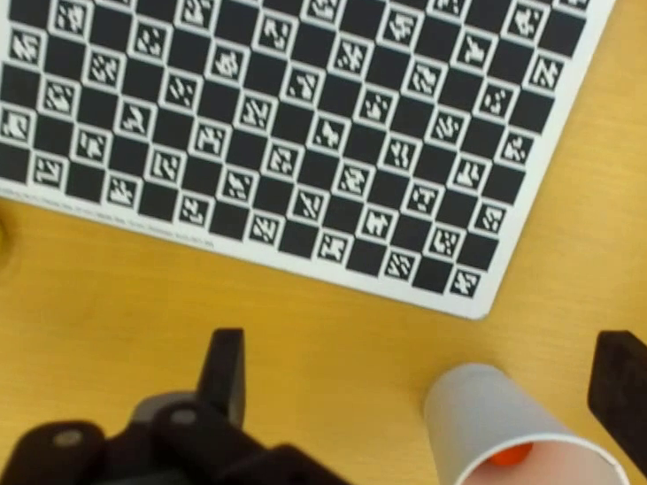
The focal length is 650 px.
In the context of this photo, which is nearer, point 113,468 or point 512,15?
point 113,468

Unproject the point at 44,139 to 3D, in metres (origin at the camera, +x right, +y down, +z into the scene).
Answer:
(-0.148, -0.055, 0.341)

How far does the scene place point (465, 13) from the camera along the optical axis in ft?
1.091

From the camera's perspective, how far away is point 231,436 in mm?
107

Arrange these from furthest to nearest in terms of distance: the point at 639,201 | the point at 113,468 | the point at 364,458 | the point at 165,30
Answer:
the point at 364,458, the point at 639,201, the point at 165,30, the point at 113,468

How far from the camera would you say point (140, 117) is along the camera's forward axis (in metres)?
0.340

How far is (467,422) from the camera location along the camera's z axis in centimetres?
32.9

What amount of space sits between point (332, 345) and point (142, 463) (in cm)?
28.6

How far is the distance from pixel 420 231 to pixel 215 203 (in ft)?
0.380

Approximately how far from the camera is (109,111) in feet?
1.110

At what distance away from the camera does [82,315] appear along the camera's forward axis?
375 millimetres

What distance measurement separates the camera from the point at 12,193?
0.349 metres

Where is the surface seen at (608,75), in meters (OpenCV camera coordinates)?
(0.154, -0.090, 0.362)

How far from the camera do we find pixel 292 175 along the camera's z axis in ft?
1.162

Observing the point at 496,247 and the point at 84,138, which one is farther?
the point at 496,247

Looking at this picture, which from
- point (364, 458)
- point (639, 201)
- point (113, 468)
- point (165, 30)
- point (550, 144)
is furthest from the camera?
point (364, 458)

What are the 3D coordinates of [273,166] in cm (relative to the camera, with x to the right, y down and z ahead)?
(-2.7, -4.1, 35.2)

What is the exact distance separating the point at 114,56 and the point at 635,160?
290 mm

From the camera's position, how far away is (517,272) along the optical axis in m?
0.387

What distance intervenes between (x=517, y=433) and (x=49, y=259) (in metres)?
0.266

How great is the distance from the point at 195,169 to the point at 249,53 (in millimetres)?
67

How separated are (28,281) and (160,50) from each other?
0.153 metres

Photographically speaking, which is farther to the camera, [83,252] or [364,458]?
[364,458]
